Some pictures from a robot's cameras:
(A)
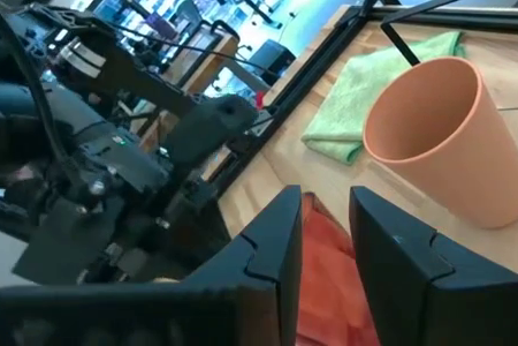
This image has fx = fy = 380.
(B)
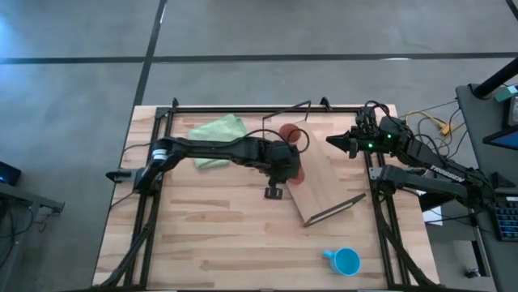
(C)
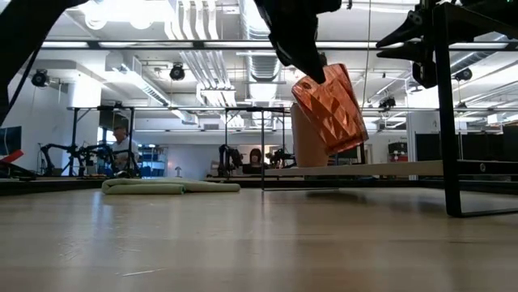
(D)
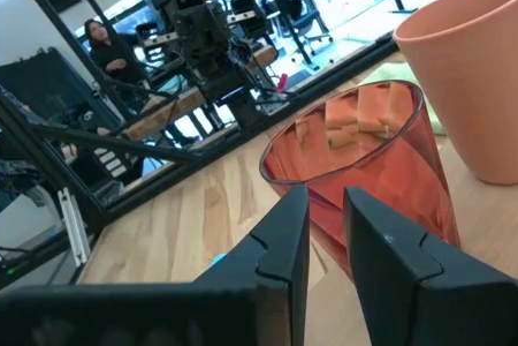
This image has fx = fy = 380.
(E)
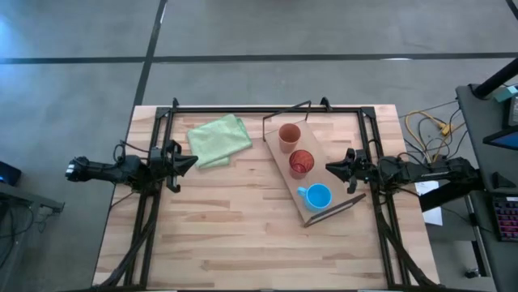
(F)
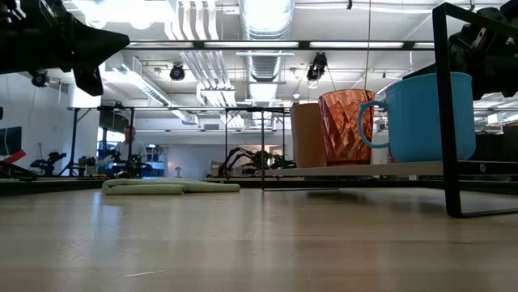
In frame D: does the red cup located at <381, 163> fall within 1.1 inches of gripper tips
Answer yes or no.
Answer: No.
